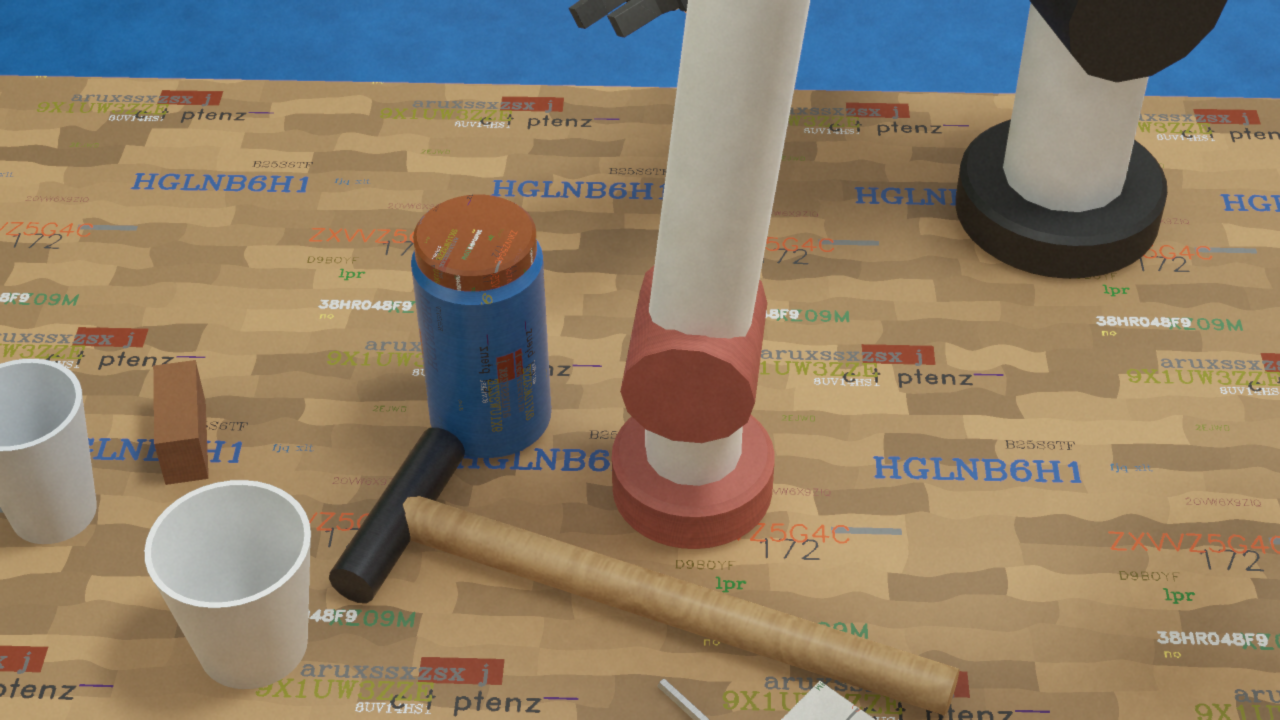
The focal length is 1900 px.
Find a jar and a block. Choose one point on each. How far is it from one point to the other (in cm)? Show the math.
Jar: at (483, 323), depth ~ 100.8 cm
Block: at (180, 422), depth ~ 106.5 cm
Gap across the image ~ 18.3 cm
Depth gap = 106.5 - 100.8 = 5.7 cm
Straight-line distance = sqrt(gap across the image**2 + depth gap**2) = sqrt(18.3**2 + 5.7**2) = 19.2 cm
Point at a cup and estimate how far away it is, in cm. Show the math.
Position in the image: (231, 564)
Opposite edges: (224, 685), (229, 481)
Apparent span = sqrt((229 - 224)**2 + (685 - 481)**2) = 204 px
True span ~ 10.5 cm
Depth = focal length * true span / apparent span = 1900 * 10.5 / 204 = 97.8 cm
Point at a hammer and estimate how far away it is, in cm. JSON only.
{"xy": [614, 583], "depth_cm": 99.7}
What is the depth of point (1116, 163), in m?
1.170
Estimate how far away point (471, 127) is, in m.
1.307
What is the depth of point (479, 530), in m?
1.020
